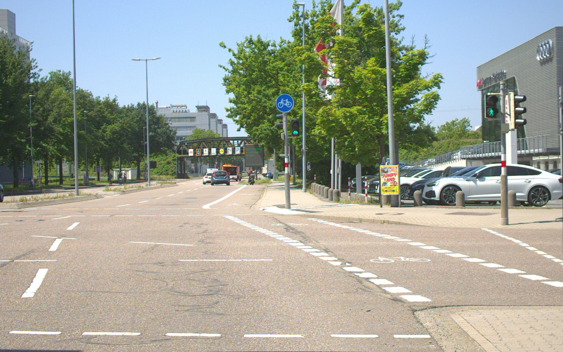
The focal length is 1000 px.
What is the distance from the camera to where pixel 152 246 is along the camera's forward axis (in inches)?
691

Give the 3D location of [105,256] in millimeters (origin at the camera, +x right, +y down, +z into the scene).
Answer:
(-2717, 1310, 15708)

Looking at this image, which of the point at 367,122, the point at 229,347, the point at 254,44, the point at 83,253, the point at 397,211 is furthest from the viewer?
the point at 254,44

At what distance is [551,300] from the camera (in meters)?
10.8

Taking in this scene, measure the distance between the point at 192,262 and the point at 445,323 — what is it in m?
6.32

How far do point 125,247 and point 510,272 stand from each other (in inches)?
284

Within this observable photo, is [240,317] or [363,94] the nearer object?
[240,317]

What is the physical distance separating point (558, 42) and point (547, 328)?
7108 centimetres

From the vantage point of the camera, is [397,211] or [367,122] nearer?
[397,211]

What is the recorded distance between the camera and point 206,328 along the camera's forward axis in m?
8.94

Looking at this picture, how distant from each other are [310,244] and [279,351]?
9.76 metres

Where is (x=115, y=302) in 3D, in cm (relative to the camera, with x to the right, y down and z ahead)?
(-173, 136, 1061)

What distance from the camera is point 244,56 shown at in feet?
221

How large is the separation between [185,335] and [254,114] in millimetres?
58740

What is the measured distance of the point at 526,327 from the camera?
29.4 feet

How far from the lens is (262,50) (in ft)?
216

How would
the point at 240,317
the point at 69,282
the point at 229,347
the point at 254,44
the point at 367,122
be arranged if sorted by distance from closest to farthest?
1. the point at 229,347
2. the point at 240,317
3. the point at 69,282
4. the point at 367,122
5. the point at 254,44

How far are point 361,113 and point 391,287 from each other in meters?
20.8

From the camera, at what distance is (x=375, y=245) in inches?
679

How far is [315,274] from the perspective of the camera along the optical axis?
43.3ft

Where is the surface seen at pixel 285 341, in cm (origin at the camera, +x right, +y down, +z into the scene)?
(5, 141, 842)

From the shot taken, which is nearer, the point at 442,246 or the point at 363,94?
the point at 442,246

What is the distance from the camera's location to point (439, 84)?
32.5 metres
